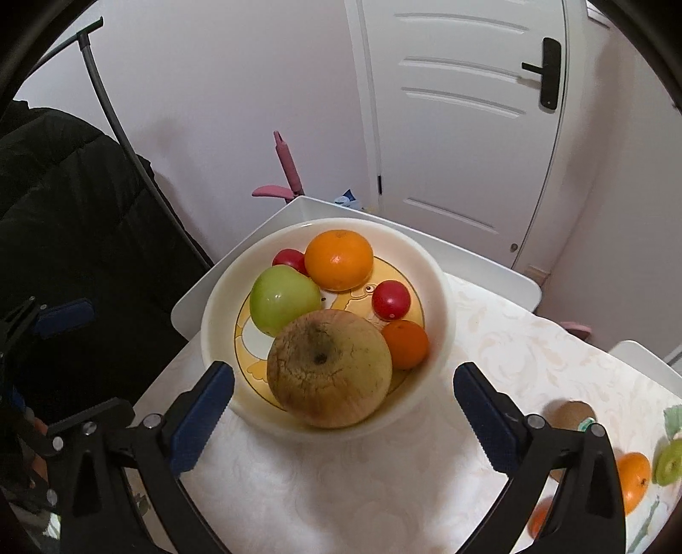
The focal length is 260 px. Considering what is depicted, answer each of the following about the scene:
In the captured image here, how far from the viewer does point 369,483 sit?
0.450ft

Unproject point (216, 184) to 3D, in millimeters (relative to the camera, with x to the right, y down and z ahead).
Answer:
(-343, -288, 617)

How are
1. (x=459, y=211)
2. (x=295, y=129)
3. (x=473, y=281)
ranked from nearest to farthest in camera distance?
1. (x=473, y=281)
2. (x=295, y=129)
3. (x=459, y=211)

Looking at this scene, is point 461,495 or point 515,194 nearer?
point 461,495

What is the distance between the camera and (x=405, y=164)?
1.053 meters

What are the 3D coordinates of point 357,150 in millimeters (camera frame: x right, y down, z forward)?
(69, -623, 1052)

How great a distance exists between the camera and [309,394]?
0.121 metres

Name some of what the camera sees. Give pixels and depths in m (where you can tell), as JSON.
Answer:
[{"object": "white bowl", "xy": [439, 290], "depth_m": 0.188}, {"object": "big brownish apple", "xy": [330, 369], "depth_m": 0.125}, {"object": "green apple", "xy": [281, 305], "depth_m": 0.175}, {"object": "kiwi", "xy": [569, 416]}, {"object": "cut green fruit", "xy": [669, 463]}, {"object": "small mandarin", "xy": [405, 343], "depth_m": 0.161}]

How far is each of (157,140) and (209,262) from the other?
332 mm

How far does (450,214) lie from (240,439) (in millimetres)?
1196

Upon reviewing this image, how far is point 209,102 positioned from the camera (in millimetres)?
470

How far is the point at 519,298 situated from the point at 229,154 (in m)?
0.726

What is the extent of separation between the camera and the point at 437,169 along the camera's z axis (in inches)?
38.47

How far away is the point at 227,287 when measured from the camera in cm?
22.2

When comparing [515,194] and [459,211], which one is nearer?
[515,194]

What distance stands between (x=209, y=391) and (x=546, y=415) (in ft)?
0.721

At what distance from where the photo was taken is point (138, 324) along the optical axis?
1.156 feet

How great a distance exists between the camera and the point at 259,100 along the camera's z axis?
58.1 cm
